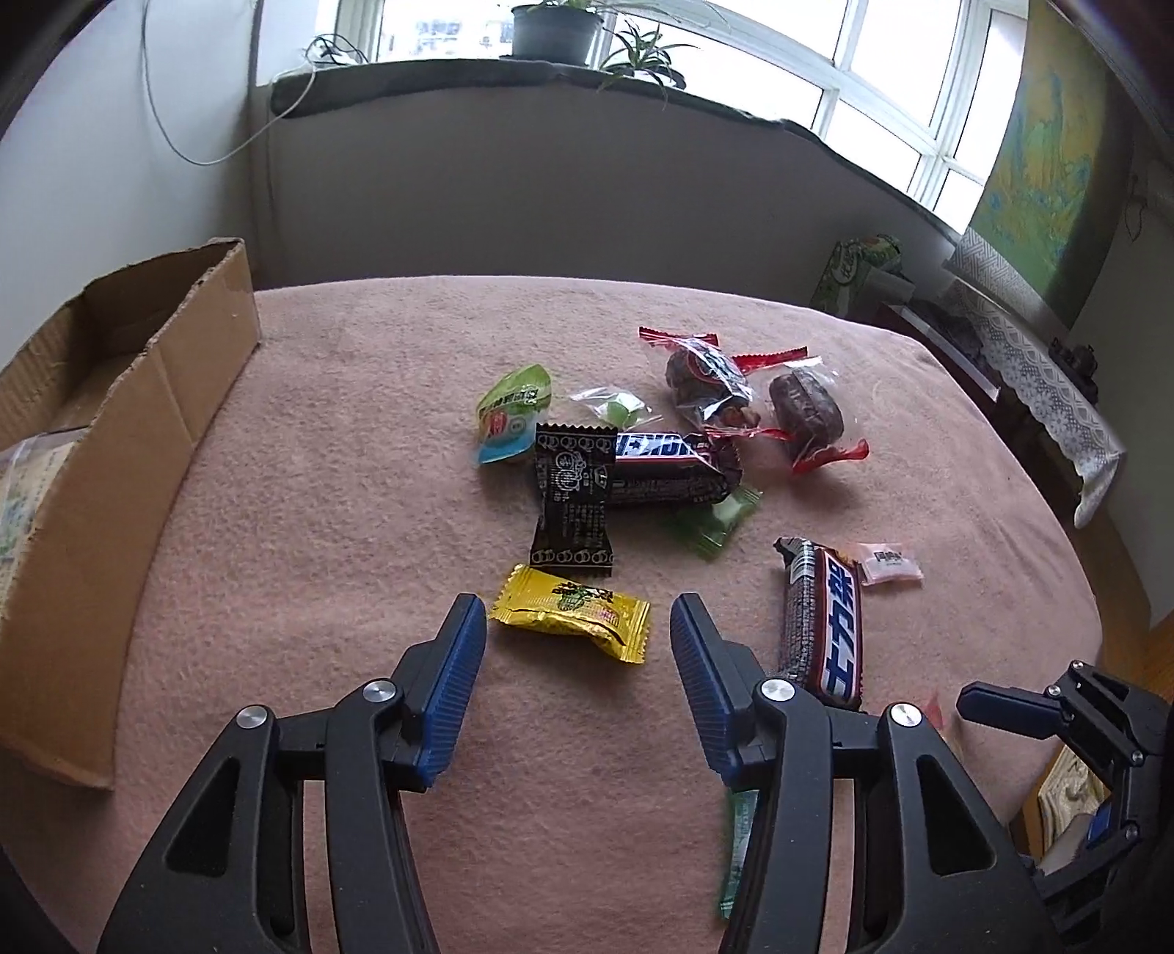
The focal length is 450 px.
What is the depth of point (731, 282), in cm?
80.4
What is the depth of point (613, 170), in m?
0.588
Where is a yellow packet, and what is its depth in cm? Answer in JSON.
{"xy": [536, 601], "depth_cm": 13.3}
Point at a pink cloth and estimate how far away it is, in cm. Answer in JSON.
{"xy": [336, 511], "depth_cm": 14.9}
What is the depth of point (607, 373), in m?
0.230
